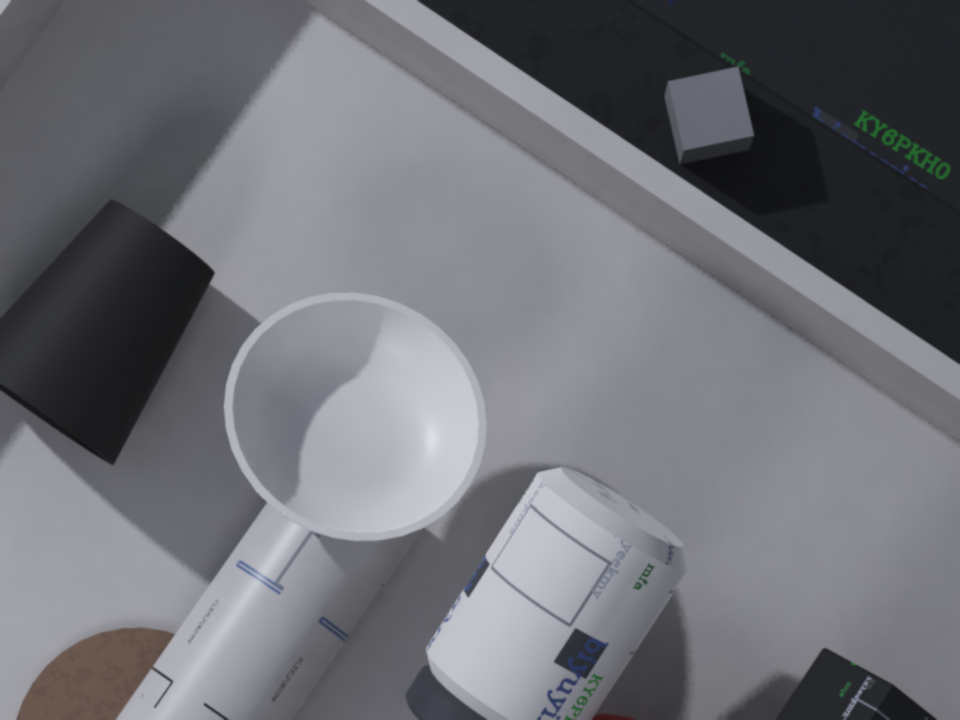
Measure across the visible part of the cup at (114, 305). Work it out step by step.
True size ~ 8.3 cm
Edge pixels: (39, 417), (164, 231)
Apparent size = sqrt((164 - 39)**2 + (417 - 231)**2) = 224 px
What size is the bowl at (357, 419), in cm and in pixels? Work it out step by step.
True size ~ 9.5 cm
Edge pixels: (262, 324), (447, 509)
Apparent size = sqrt((447 - 262)**2 + (509 - 324)**2) = 262 px
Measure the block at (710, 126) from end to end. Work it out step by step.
True size ~ 3.2 cm
Edge pixels: (700, 75), (717, 155)
Apparent size = sqrt((717 - 700)**2 + (155 - 75)**2) = 82 px
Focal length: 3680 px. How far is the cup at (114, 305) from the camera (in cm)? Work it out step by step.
Distance from the camera = focal length * true size / apparent size = 3680 * 8.3 / 224 = 136.4 cm
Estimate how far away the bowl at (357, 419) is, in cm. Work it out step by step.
Distance from the camera = focal length * true size / apparent size = 3680 * 9.5 / 262 = 133.4 cm
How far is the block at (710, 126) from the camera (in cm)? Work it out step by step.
Distance from the camera = focal length * true size / apparent size = 3680 * 3.2 / 82 = 143.6 cm
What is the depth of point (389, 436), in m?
1.35
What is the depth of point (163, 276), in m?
1.35
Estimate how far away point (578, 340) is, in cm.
140.8
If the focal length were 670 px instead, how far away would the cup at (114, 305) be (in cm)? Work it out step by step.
Distance from the camera = focal length * true size / apparent size = 670 * 8.3 / 224 = 24.8 cm
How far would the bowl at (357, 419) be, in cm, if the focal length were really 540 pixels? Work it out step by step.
Distance from the camera = focal length * true size / apparent size = 540 * 9.5 / 262 = 19.6 cm
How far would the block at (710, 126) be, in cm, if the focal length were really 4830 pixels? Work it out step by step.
Distance from the camera = focal length * true size / apparent size = 4830 * 3.2 / 82 = 188.5 cm
